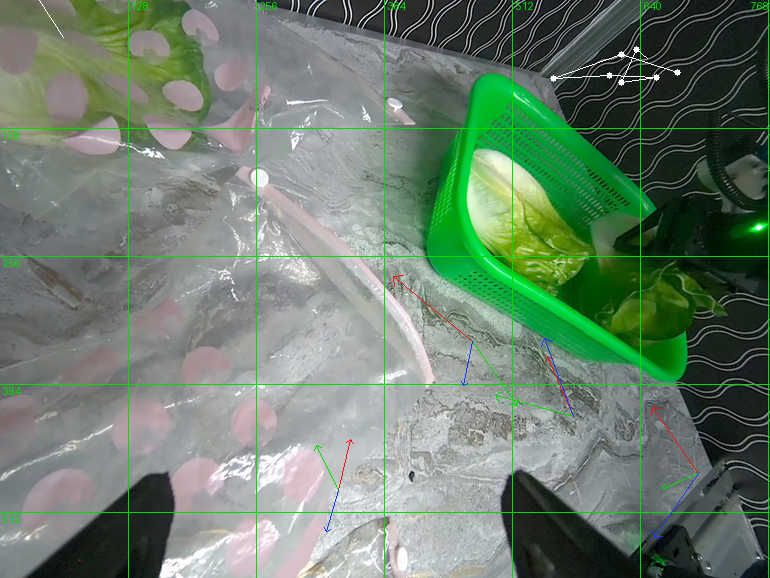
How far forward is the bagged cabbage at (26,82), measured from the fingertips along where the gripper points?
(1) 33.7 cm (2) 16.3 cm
2
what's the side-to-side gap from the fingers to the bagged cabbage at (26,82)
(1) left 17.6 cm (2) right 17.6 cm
1
